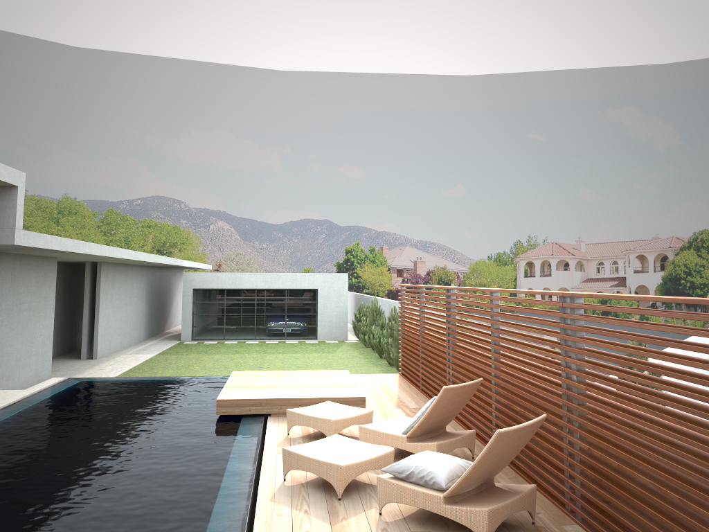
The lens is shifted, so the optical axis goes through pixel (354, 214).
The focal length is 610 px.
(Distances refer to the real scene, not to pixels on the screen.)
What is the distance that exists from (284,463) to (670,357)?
3524 millimetres

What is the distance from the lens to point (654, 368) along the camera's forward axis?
369cm

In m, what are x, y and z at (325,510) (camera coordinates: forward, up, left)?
(4.88, -2.36, 0.23)

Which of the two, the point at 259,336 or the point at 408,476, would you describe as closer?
the point at 408,476

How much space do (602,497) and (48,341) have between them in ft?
45.7

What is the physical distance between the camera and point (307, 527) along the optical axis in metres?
4.55

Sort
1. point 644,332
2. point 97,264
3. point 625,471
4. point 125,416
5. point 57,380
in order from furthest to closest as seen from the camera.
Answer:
point 644,332 > point 97,264 > point 57,380 > point 125,416 > point 625,471

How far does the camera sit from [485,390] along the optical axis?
6.78 meters

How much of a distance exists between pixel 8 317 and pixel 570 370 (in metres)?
11.9

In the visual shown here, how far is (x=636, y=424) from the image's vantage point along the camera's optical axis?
4082 millimetres

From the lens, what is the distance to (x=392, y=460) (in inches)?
220

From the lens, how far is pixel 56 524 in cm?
459

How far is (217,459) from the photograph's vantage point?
6264 mm

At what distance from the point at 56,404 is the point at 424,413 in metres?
5.93

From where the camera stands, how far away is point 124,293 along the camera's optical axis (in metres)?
21.8

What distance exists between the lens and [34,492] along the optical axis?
17.3 feet

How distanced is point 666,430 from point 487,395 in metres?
3.42

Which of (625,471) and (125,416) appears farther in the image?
(125,416)

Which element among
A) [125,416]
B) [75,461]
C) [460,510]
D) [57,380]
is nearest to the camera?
[460,510]

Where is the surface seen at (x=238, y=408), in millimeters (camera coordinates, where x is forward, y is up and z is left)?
(8144, -2577, 1544)

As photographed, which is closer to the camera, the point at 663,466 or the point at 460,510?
the point at 663,466

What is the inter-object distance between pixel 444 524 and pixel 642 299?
7.43ft

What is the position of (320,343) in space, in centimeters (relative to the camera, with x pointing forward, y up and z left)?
(2401, -507, 134)
